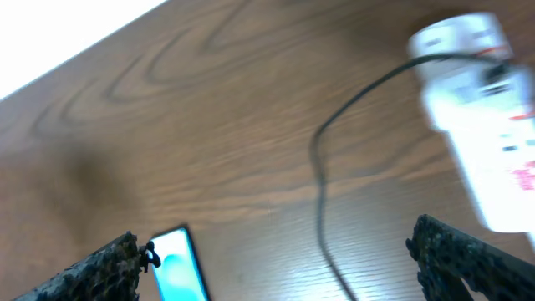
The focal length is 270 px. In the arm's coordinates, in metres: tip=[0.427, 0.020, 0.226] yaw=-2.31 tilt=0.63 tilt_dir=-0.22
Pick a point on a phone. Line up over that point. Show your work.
Phone: at (180, 281)
Where the gripper would land: (335, 200)
Offset right in the picture ≈ -0.210 m
Offset up in the picture ≈ -0.118 m
Picture right, in the arm's axes = (cos(yaw), sin(yaw)) = (cos(-2.31), sin(-2.31)) = (-0.674, -0.739)
Picture up, in the arm's axes = (-sin(yaw), cos(yaw)) = (0.739, -0.674)
Move = offset right · picture right + offset up · picture up = -0.210 · (-0.674, -0.739) + (-0.118) · (0.739, -0.674) = (0.054, 0.235) m
Target = tip + move = (0.427, 0.020) + (0.054, 0.235) = (0.481, 0.255) m
Length of the move = √(0.054² + 0.235²) = 0.241 m
Already lined up (within 0.02 m)? 0.241 ≥ 0.02, so no
